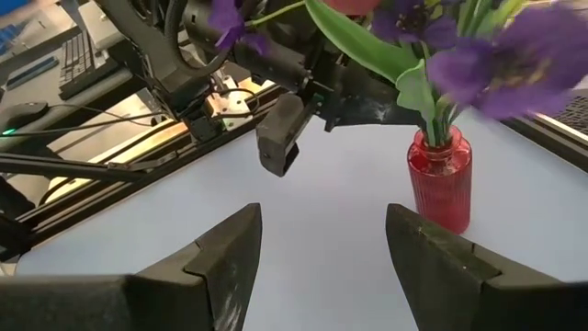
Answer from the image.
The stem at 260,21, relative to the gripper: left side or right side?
Left.
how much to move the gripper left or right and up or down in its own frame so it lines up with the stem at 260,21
37 mm left, 78 mm up.
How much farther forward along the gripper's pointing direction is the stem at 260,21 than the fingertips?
Roughly 133 mm.
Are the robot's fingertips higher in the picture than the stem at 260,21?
No.
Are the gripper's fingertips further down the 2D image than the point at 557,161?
Yes.
